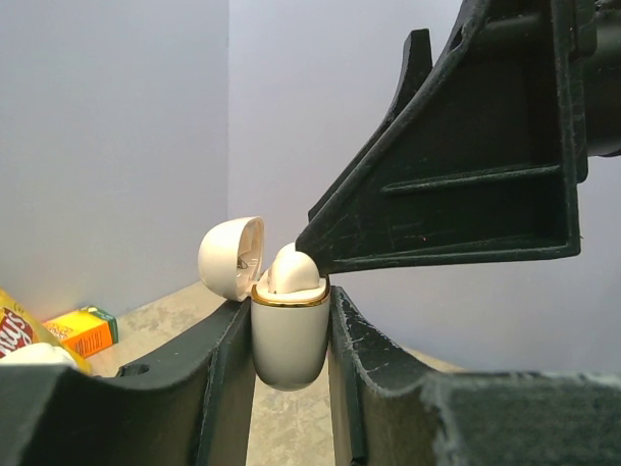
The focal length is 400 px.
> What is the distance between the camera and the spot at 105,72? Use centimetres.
62.5 cm.
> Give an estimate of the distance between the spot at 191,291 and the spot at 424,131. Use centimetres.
Best guess: 81.7 cm.
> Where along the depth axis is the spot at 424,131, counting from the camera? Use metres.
0.117 m from the camera.
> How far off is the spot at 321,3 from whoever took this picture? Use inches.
Maybe 27.8 in.
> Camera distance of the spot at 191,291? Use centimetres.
Estimated at 86.4 cm.
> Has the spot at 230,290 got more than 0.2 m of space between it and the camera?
Nope.
